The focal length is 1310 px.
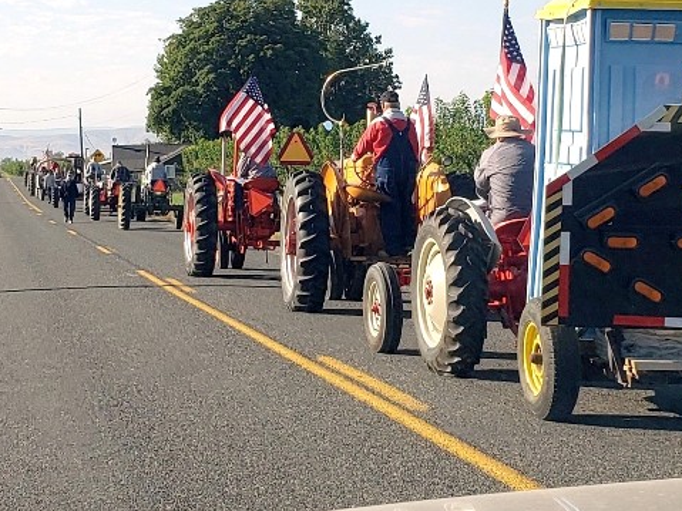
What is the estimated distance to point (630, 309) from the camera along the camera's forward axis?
7.23m

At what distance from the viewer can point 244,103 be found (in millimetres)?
19060

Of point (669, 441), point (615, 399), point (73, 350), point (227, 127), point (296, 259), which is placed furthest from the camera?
point (227, 127)

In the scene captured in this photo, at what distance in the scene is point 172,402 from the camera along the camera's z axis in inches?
338

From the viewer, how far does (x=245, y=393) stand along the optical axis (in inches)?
347

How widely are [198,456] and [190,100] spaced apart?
6332 centimetres

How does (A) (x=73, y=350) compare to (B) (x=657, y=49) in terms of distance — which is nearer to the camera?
(B) (x=657, y=49)

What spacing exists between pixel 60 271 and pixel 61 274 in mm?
555

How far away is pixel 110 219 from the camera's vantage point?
132 feet

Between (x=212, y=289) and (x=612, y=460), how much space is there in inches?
404

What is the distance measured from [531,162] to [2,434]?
4168 mm

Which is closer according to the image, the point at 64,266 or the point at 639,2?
the point at 639,2

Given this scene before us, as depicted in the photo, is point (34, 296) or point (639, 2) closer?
point (639, 2)

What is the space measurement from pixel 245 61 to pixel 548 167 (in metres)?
61.2

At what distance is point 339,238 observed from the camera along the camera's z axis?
44.6 feet

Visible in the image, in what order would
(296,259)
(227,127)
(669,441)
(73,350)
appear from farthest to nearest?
(227,127), (296,259), (73,350), (669,441)

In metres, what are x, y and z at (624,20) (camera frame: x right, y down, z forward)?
(1.81, -1.50, 8.27)

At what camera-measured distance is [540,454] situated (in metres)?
6.83

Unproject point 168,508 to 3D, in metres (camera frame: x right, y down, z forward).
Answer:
(-0.76, 1.12, 5.90)

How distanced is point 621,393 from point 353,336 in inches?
137

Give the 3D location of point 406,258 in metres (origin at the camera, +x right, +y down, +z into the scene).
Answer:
(0.65, 0.03, 12.92)

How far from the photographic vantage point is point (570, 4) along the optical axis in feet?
27.8

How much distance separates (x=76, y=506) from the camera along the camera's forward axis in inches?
236
